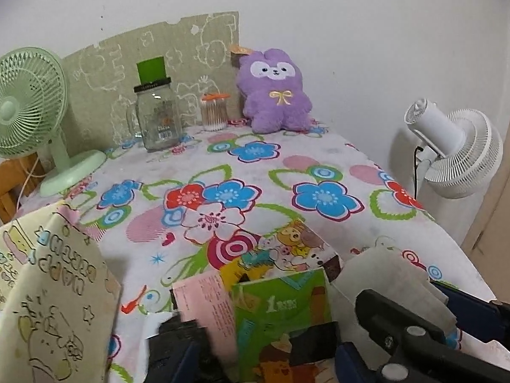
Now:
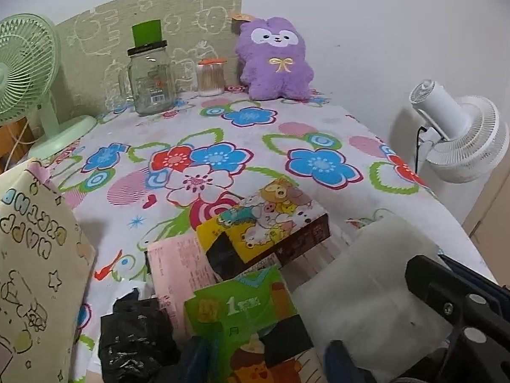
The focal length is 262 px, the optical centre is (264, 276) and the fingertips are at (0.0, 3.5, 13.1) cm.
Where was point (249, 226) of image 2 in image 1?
[267, 268]
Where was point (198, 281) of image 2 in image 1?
[220, 313]
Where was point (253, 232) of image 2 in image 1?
[271, 273]
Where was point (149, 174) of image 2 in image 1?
[164, 212]
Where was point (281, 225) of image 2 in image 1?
[296, 267]
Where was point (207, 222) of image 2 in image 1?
[228, 264]
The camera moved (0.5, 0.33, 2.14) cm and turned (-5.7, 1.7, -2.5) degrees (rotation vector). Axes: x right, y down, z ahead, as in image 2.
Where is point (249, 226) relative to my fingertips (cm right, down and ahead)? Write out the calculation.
In image 1: (267, 268)
Lens distortion: too large to triangulate
Depth by eye ≈ 15.4 cm
Right of the camera = (x - centre x) × depth / focal length = (249 - 264) × 15.4 / 262 = -0.9 cm
Down from the camera = (y - centre y) × depth / focal length = (226 - 276) × 15.4 / 262 = -2.9 cm
From the fingertips = (right, down, depth) - fingertips = (-0.9, -2.9, 15.4) - (0.0, 3.5, 13.1) = (-0.9, -6.4, 2.3) cm
Between the fingers? no
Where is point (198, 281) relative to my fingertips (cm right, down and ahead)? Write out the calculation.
In image 1: (220, 313)
Lens distortion: too large to triangulate
Depth by eye ≈ 15.8 cm
Right of the camera = (x - centre x) × depth / focal length = (198 - 264) × 15.8 / 262 = -4.0 cm
Down from the camera = (y - centre y) × depth / focal length = (281 - 276) × 15.8 / 262 = 0.3 cm
From the fingertips = (right, down, depth) - fingertips = (-4.0, 0.3, 15.8) - (0.0, 3.5, 13.1) = (-4.0, -3.2, 2.7) cm
Between the fingers? no
